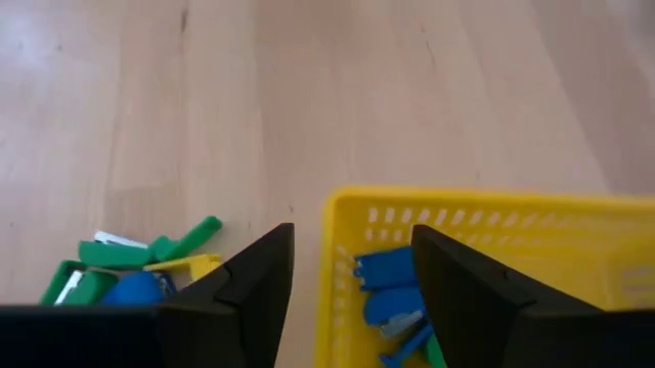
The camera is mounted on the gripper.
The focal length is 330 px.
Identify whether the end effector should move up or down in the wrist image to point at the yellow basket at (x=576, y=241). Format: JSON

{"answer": "down"}

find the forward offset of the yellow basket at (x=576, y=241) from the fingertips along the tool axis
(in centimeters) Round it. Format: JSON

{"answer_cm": 4}

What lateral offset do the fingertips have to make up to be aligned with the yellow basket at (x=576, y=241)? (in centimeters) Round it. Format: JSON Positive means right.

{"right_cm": 11}

